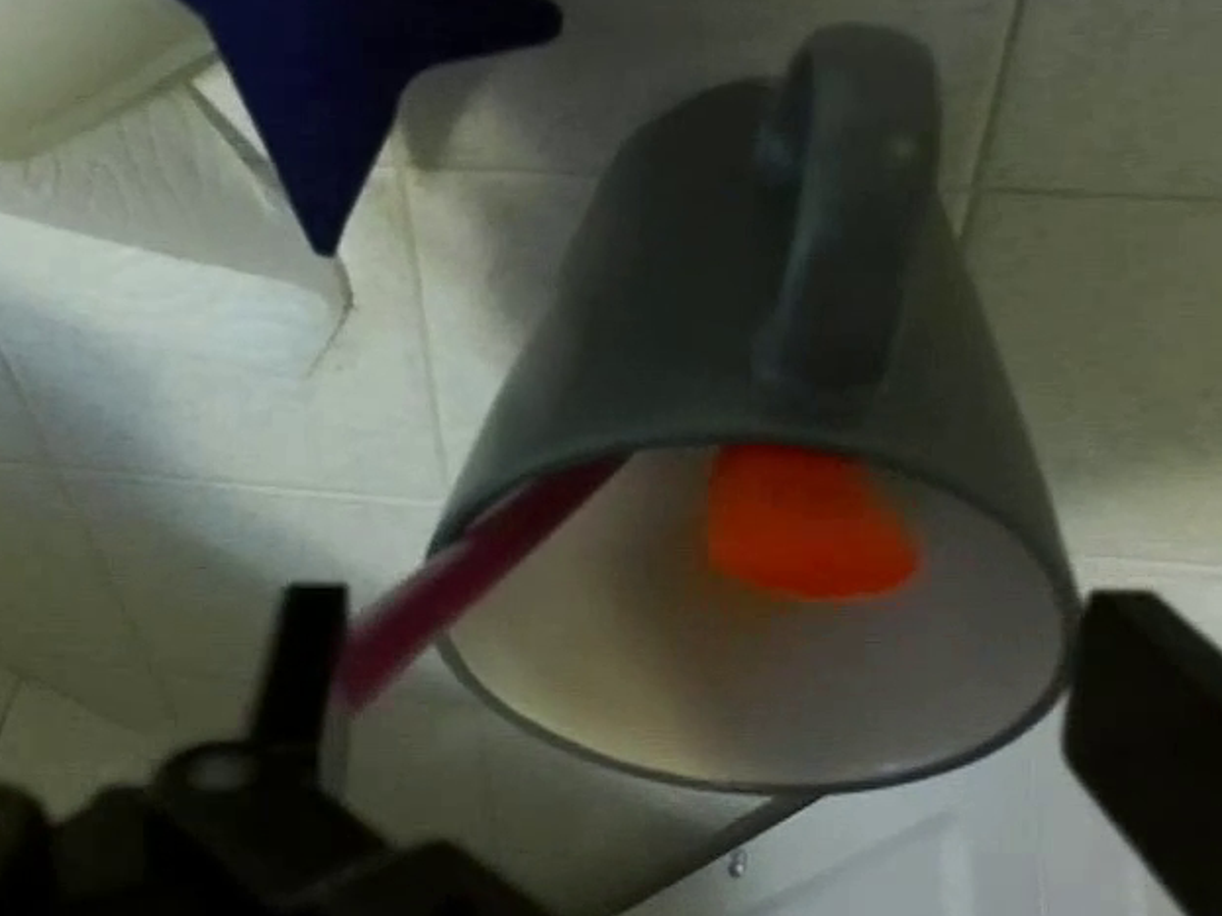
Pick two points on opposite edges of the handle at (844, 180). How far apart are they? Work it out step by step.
Actual size ≈ 4.5 cm
Opposite edges: (831, 391), (855, 25)
Size in pixels = √((855 − 831)² + (391 − 25)²) = 367 px
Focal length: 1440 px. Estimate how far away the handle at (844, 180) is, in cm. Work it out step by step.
Depth = focal length × actual size / size in pixels = 1440 × 4.5 / 367 = 17.7 cm
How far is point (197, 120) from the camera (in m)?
0.27
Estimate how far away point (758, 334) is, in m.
0.19
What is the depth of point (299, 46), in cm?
19.7
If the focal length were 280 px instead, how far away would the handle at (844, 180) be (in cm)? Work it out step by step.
Depth = focal length × actual size / size in pixels = 280 × 4.5 / 367 = 3.4 cm
